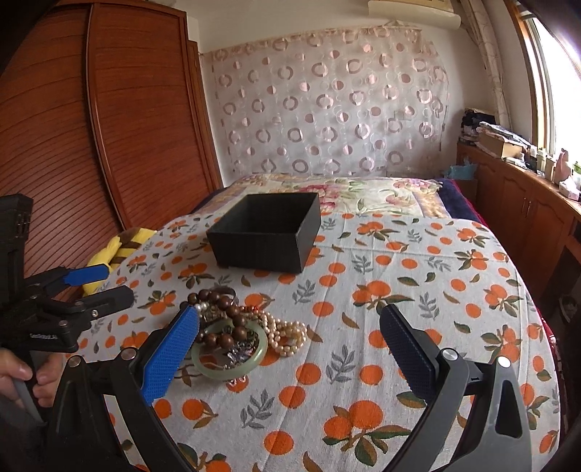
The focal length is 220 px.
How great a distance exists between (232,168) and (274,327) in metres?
2.361

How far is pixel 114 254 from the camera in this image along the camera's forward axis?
51.1cm

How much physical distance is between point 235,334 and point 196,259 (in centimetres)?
19.4

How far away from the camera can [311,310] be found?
22.4 cm

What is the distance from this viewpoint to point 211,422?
5.15 inches

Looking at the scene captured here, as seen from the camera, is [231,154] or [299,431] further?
[231,154]

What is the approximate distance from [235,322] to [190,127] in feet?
4.396

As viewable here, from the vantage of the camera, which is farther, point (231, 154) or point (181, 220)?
point (231, 154)

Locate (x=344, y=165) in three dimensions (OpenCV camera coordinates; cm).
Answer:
(53.1, -76.8, 201.5)

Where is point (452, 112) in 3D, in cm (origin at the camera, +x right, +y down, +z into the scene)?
(151.5, -122.5, 137.3)

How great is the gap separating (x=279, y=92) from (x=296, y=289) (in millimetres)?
2108

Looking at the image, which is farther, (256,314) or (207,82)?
(207,82)

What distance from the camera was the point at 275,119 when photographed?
1912 mm

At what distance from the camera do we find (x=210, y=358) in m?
0.186

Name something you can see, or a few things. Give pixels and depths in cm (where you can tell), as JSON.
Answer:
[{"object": "pearl strand", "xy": [287, 332]}, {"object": "pale green bangle", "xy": [231, 358]}, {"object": "open black box", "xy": [267, 236], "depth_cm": 25.2}, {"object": "orange-print cloth", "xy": [418, 291], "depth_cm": 21.6}]

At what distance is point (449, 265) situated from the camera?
236mm

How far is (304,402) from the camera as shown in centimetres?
14.3

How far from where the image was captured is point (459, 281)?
0.210 metres
